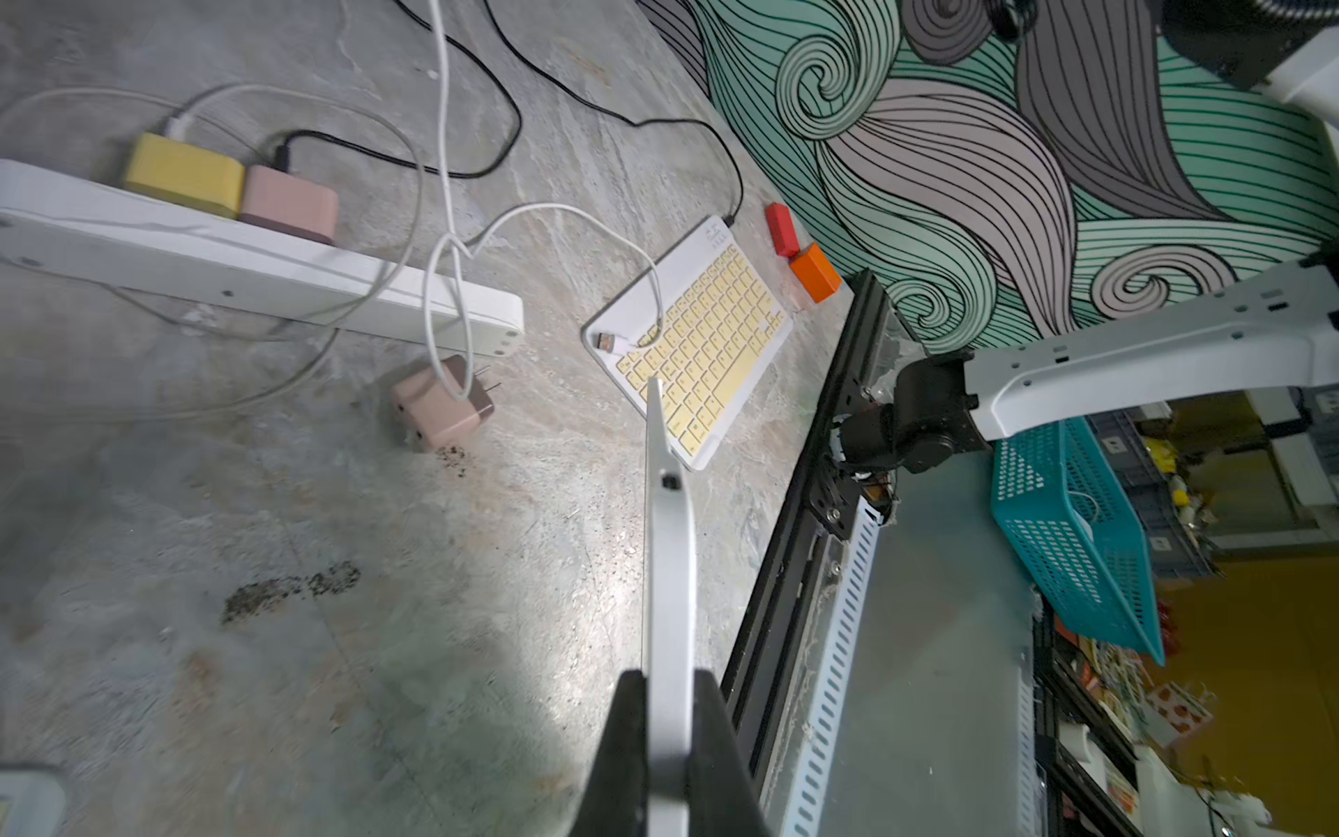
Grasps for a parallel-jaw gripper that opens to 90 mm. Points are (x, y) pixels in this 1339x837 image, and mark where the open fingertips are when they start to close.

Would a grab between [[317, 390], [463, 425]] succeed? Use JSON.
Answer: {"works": false, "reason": "slips"}

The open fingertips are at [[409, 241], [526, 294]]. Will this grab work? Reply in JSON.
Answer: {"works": false, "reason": "off_balance"}

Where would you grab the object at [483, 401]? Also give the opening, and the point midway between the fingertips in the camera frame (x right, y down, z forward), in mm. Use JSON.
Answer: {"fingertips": [[402, 365], [535, 338]], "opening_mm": 86, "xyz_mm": [-118, -45, 298]}

